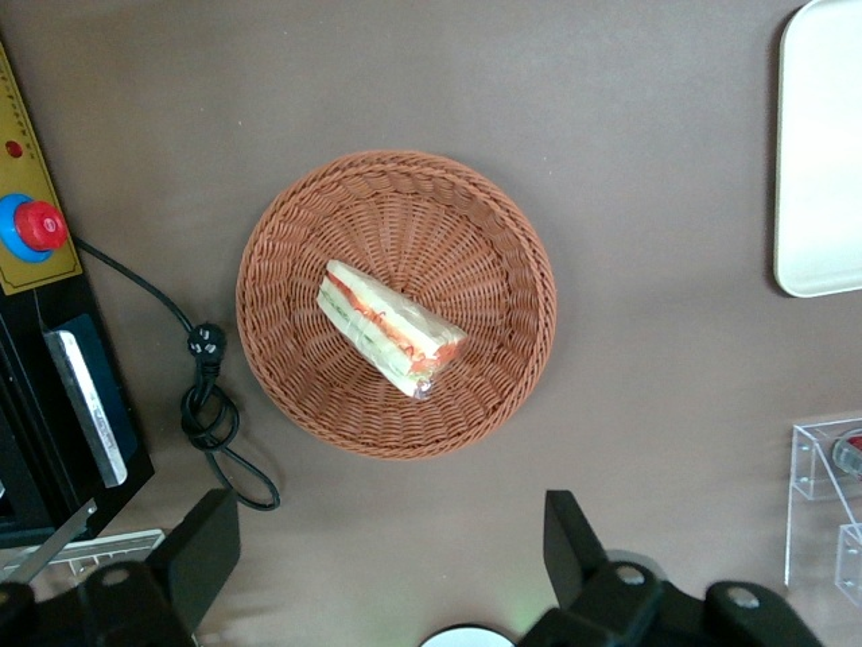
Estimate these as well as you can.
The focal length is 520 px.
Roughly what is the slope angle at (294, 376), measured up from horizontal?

59°

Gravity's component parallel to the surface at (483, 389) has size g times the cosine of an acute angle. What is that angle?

38°

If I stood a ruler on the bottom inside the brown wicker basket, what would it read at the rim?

44 mm

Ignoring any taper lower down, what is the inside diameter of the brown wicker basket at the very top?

274 mm

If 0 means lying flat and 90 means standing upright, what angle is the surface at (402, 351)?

39°

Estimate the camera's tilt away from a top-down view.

17°

